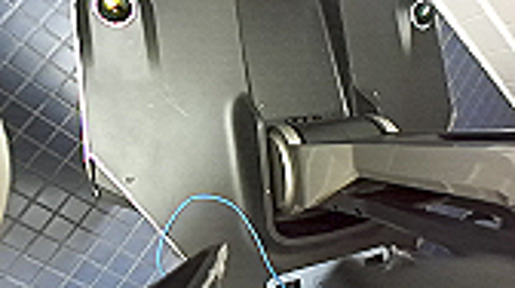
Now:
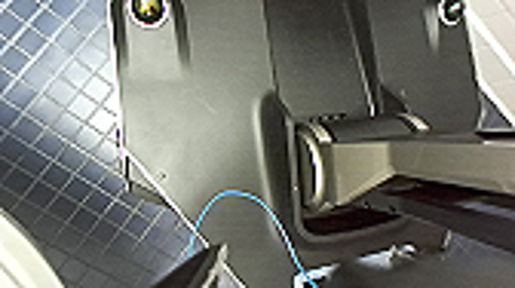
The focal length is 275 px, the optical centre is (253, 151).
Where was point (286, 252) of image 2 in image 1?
[259, 256]
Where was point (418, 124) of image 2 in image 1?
[390, 126]
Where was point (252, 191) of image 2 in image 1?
[224, 194]
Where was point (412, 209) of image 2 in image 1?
[377, 212]
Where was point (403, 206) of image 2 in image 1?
[368, 209]
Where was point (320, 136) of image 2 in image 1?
[289, 139]
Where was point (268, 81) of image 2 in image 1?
[240, 83]
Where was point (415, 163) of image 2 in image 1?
[376, 167]
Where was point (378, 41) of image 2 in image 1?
[351, 44]
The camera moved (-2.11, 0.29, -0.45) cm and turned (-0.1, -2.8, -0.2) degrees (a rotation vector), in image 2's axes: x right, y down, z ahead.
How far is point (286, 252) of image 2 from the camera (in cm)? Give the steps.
In image 1: (259, 256)
Lens distortion: small
Without the rotation = (259, 256) rotated by (0.1, 2.8, 0.2) degrees = (272, 256)
Shift in x = 272 − 286 = -14 px
Pixels from centre = 272 − 253 = 19 px
Depth = (focal length × move right − pixels from centre × move ahead) / shift = (275 × (-2.11) − 19 × (-0.45)) / (-14) = (-580.25 − (-8.55)) / (-14) = -571.7 / (-14) = 40.8 cm
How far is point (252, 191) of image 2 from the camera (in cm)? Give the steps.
In image 1: (224, 194)
Lens distortion: small
Without the rotation = (224, 194) rotated by (0.1, 2.8, 0.2) degrees = (237, 193)
Shift in x = 237 − 252 = -15 px
Pixels from centre = 237 − 253 = -16 px
Depth = (focal length × move right − pixels from centre × move ahead) / shift = (275 × (-2.11) − (-16) × (-0.45)) / (-15) = (-580.25 − 7.2) / (-15) = -587.45 / (-15) = 39.2 cm
